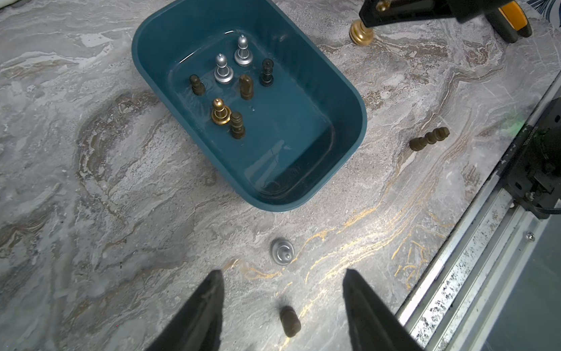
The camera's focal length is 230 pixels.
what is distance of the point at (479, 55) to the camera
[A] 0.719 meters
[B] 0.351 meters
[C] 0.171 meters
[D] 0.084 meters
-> B
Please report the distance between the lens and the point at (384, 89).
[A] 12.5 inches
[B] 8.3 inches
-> A
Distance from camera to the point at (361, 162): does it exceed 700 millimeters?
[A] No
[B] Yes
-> A
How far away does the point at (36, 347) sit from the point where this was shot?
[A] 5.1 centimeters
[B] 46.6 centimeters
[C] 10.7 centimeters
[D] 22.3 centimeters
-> D
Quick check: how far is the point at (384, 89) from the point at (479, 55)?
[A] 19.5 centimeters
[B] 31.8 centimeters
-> A
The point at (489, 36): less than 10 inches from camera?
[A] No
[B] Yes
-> A
